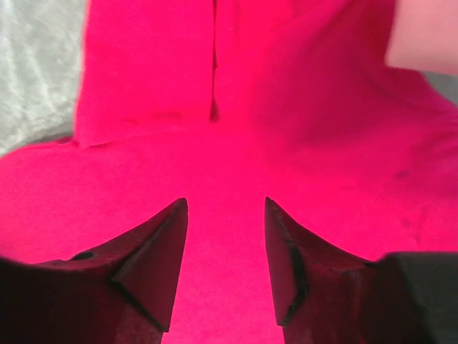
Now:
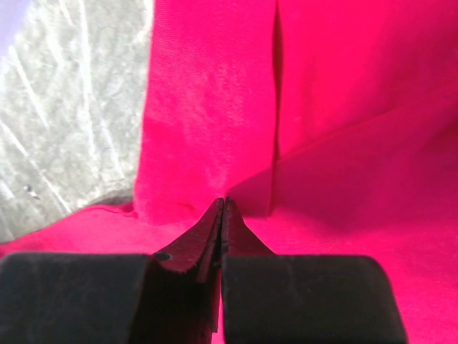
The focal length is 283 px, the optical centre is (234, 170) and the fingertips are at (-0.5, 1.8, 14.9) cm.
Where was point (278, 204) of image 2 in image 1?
[218, 112]
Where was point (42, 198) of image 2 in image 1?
out of view
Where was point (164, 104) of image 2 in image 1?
[106, 18]
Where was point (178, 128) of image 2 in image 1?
[121, 44]
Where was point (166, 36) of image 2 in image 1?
out of view
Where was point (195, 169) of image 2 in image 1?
[138, 85]
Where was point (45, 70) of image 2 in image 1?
out of view
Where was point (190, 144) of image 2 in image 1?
[135, 58]
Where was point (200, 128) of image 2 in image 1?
[144, 42]
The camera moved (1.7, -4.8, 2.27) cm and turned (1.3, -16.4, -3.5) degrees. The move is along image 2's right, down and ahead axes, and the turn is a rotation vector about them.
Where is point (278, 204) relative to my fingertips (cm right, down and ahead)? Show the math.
Match in image 1: (218, 112)
Lens distortion: small
Corrected for the turn = (218, 112) rotated by (-1.3, 16.4, 3.5) degrees = (304, 119)
Shift in y = 119 - 204 = -85 px
Pixels from centre = 119 - 170 = -51 px
Depth = (focal length * move down - pixels from centre * move ahead) / shift = (283 * (-4.8) - (-51) * 2.27) / (-85) = (-1358.4 - (-115.77)) / (-85) = -1242.63 / (-85) = 14.6 cm
Right of the camera = (x - centre x) * depth / focal length = (278 - 234) * 14.6 / 283 = 2.3 cm
Down from the camera = (y - centre y) * depth / focal length = (204 - 170) * 14.6 / 283 = 1.8 cm
From the fingertips = (right, down, depth) - fingertips = (2.3, 1.8, 14.6) - (-0.5, 1.8, 14.9) = (2.8, 0.0, -0.3) cm
Between the fingers? maybe
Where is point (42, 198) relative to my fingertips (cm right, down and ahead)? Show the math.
Match in image 1: out of view, so can't triangulate
Depth: about 29.1 cm
Right of the camera: about -20.1 cm
Down from the camera: about 3.0 cm
From the fingertips = (right, down, depth) - fingertips = (-20.1, 3.0, 29.1) - (-0.5, 1.8, 14.9) = (-19.6, 1.2, 14.2) cm
Between the fingers? no
